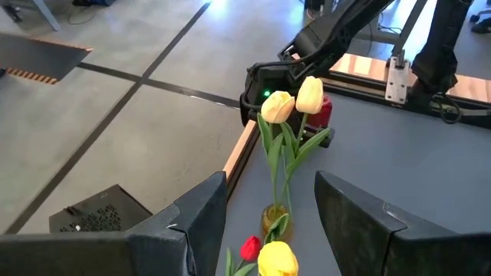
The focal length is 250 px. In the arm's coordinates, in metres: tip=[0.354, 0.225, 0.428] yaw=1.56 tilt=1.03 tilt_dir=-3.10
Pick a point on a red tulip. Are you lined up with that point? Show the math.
Red tulip: at (251, 246)
Where the gripper would land if lowered vertically: (272, 257)
Gap right in the picture ≈ -0.037 m
Gap up in the picture ≈ 0.082 m
Picture right, in the arm's axes = (cos(yaw), sin(yaw)) = (cos(1.56), sin(1.56)) = (0.011, 1.000)
Picture up, in the arm's axes = (-sin(yaw), cos(yaw)) = (-1.000, 0.011)
Move = gap right · picture right + gap up · picture up = -0.037 · (0.011, 1.000) + 0.082 · (-1.000, 0.011) = (-0.082, -0.036) m
New position = tip + move = (0.354, 0.225) + (-0.082, -0.036) = (0.272, 0.189) m
Distance to move = √((-0.082)² + (-0.036)²) = 0.090 m
Lined up (within 0.02 m)? 0.090 ≥ 0.02, so no
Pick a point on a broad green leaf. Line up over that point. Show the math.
Broad green leaf: at (266, 133)
Where the gripper would land if lowered vertically: (272, 257)
Gap right in the picture ≈ 0.001 m
Gap up in the picture ≈ 0.171 m
Picture right, in the arm's axes = (cos(yaw), sin(yaw)) = (cos(1.56), sin(1.56)) = (0.011, 1.000)
Picture up, in the arm's axes = (-sin(yaw), cos(yaw)) = (-1.000, 0.011)
Move = gap right · picture right + gap up · picture up = 0.001 · (0.011, 1.000) + 0.171 · (-1.000, 0.011) = (-0.171, 0.003) m
New position = tip + move = (0.354, 0.225) + (-0.171, 0.003) = (0.183, 0.228) m
Distance to move = √((-0.171)² + 0.003²) = 0.171 m
Lined up to begin with (within 0.02 m)? 0.171 ≥ 0.02, so no
